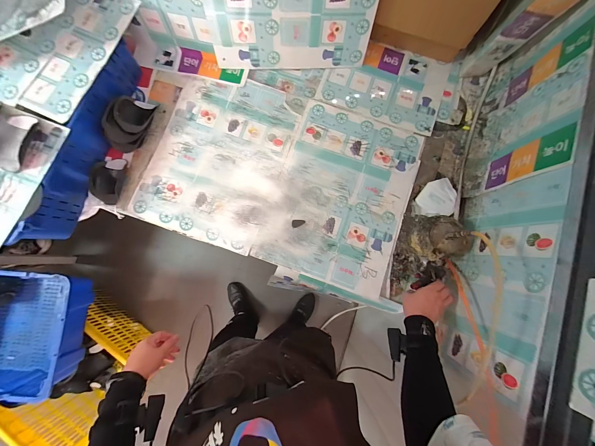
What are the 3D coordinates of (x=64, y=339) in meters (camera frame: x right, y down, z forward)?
(-0.840, 0.421, 0.921)

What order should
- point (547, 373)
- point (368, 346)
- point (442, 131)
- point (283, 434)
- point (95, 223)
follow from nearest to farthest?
point (283, 434)
point (547, 373)
point (442, 131)
point (368, 346)
point (95, 223)

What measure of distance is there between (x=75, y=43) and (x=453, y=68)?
3.692 ft

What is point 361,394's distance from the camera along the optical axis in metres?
1.073

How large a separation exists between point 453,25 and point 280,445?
3.300ft

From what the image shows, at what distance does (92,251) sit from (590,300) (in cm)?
201.3

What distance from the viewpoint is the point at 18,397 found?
881 millimetres

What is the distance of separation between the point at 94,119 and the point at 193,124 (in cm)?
25.5

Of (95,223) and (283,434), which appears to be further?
(95,223)

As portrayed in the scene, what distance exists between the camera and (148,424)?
18.11 inches

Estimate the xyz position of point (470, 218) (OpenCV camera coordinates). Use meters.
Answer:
(0.492, -0.012, 0.726)

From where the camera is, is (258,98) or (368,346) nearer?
(258,98)

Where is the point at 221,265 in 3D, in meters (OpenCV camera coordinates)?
(-0.463, 0.261, 1.551)

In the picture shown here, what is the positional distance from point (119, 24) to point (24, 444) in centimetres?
156.3

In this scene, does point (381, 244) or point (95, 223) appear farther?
point (95, 223)

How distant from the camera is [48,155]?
624mm

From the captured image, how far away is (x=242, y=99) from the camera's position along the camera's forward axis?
817 mm

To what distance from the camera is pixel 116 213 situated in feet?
2.593

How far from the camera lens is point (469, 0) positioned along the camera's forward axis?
65.2 cm

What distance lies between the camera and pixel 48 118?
0.634m

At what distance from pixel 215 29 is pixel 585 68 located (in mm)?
891

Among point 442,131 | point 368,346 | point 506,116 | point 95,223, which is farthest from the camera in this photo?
point 95,223

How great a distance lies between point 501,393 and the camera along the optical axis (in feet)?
1.537
